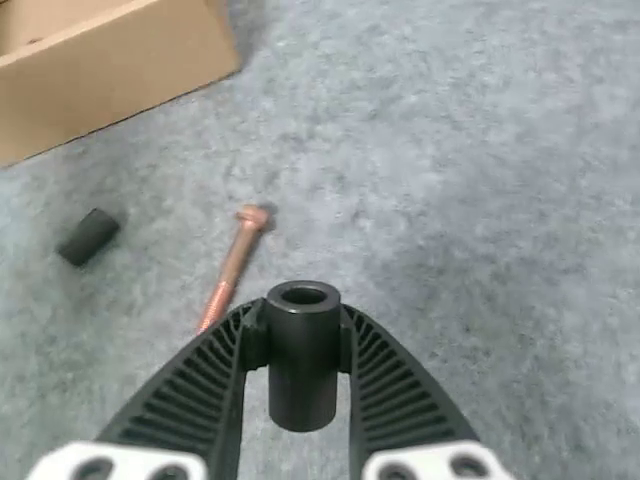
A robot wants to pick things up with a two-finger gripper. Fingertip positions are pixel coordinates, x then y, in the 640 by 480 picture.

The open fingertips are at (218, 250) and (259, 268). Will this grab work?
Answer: Yes

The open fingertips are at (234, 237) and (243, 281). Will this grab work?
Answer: No

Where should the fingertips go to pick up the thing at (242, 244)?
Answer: [[211, 259], [259, 280]]

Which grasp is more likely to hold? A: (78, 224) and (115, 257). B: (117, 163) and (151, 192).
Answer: A

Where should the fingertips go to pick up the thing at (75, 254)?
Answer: [[47, 285], [143, 201]]

